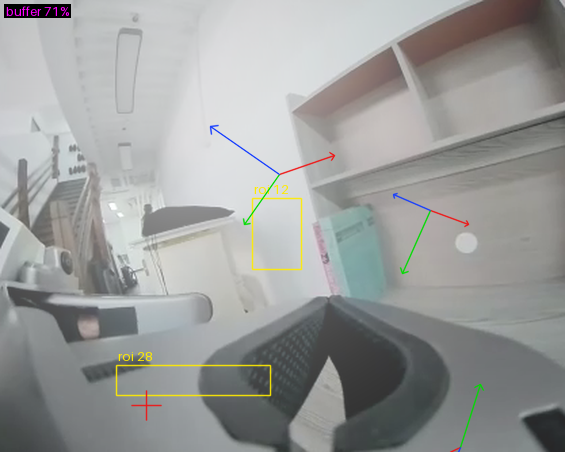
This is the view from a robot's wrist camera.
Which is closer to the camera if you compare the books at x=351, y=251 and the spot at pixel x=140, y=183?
Closer: the books at x=351, y=251
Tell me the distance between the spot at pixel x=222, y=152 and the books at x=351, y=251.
Approximately 1040 mm.
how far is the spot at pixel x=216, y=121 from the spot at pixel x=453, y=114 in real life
I get 1279 mm.
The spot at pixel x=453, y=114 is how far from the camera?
About 293 mm from the camera.
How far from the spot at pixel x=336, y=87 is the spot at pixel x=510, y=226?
About 495 mm apart.
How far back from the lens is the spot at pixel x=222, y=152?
1205 mm, roughly.
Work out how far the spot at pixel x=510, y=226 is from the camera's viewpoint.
The depth is 262 mm.
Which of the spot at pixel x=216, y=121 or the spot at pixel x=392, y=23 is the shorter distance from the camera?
I'd say the spot at pixel x=392, y=23.
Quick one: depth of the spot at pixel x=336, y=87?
Close to 391 mm.
